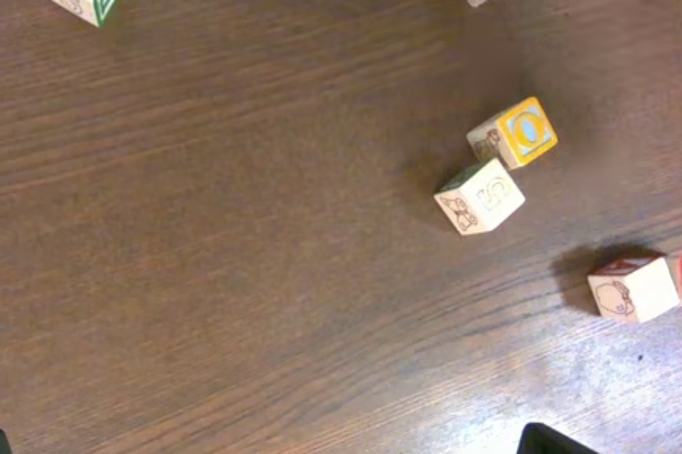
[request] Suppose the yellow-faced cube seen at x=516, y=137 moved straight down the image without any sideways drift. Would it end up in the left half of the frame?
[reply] no
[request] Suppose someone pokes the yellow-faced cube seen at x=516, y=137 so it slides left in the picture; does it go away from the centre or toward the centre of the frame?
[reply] toward the centre
